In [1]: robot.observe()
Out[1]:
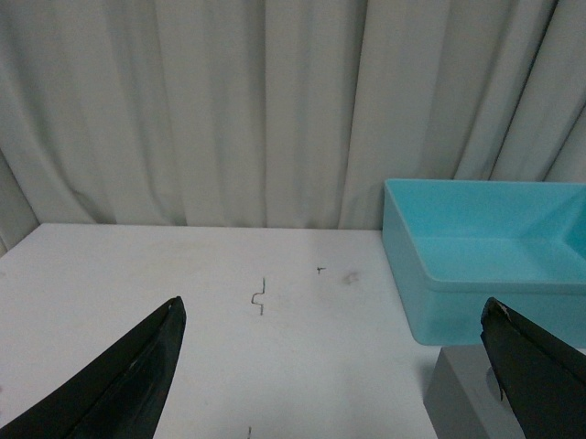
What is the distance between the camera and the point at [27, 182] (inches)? 22.5 in
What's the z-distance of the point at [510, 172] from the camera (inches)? 21.4 in
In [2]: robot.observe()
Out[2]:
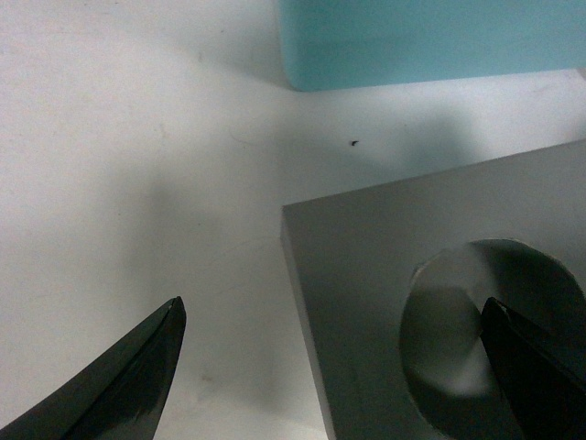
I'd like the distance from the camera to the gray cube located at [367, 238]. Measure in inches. 3.7 in
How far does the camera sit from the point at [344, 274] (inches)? 3.6 in
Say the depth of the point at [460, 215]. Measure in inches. 3.8 in
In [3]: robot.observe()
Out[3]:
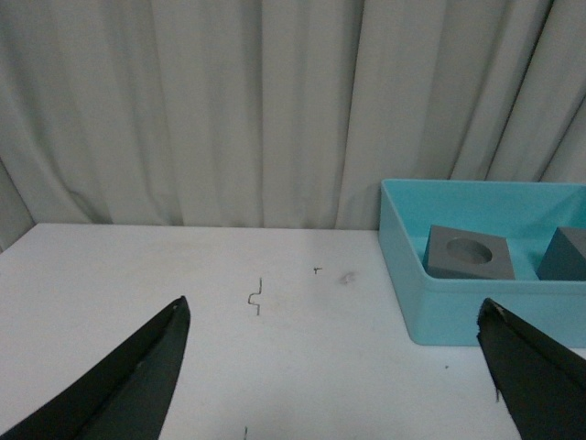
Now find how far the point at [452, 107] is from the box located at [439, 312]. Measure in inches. 11.3 in
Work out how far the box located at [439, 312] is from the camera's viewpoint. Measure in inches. 14.9 in
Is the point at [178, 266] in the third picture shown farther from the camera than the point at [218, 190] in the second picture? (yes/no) yes
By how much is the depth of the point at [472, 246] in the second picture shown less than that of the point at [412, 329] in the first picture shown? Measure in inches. 12.6 in
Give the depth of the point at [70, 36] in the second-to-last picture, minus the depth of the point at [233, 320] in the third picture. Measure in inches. -10.4 in
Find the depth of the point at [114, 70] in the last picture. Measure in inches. 18.1 in
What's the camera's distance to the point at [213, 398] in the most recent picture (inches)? 13.9 in
